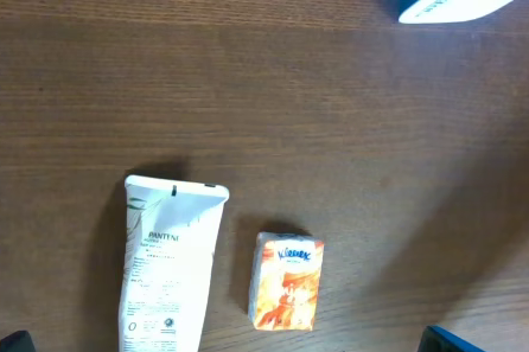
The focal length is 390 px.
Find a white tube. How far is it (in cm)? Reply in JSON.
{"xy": [165, 295], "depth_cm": 27.2}
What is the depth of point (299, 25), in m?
0.296
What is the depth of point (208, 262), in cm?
27.8
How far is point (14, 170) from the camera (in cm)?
26.4
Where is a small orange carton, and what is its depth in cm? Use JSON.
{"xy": [286, 281], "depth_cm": 30.1}
